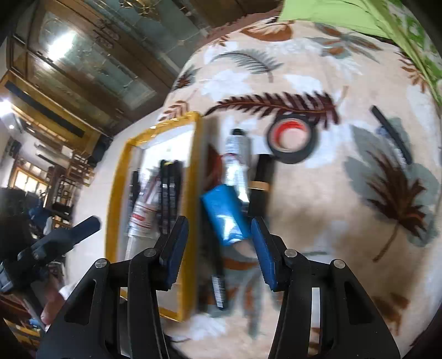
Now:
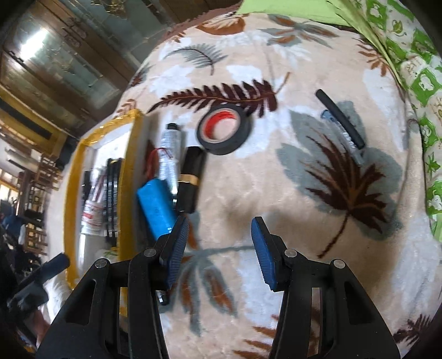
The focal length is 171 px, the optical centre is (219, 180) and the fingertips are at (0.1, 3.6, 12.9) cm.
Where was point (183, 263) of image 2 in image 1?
[247, 268]
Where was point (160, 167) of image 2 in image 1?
[225, 173]
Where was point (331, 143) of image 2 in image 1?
[386, 158]
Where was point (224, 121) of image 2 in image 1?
[292, 130]
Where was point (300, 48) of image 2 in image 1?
[351, 61]
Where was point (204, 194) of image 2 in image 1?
[275, 201]
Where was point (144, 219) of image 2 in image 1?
[209, 225]
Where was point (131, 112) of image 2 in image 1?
[189, 114]
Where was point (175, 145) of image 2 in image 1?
[243, 151]
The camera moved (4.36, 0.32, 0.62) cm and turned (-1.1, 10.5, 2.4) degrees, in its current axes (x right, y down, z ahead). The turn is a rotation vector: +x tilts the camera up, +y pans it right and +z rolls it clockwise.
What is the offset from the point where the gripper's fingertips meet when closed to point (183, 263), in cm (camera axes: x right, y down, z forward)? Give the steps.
Match in image 1: (247, 268)
Lens distortion: too large to triangulate
Depth by eye ≈ 16.2 cm
Right of the camera ≈ -3.8 cm
Down from the camera ≈ 8.7 cm
From the fingertips = (right, down, depth) - fingertips = (-3.8, 8.7, 16.2) - (0.1, 3.6, 12.9) = (-3.9, 5.1, 3.3) cm
Between the fingers? no
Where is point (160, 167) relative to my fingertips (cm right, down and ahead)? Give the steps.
Match in image 1: (225, 173)
Lens distortion: too large to triangulate
Depth by eye ≈ 20.3 cm
Right of the camera ≈ -7.3 cm
Down from the camera ≈ -1.6 cm
From the fingertips = (right, down, depth) - fingertips = (-7.3, -1.6, 20.3) - (0.1, 3.6, 12.9) = (-7.4, -5.2, 7.4) cm
Between the fingers? no
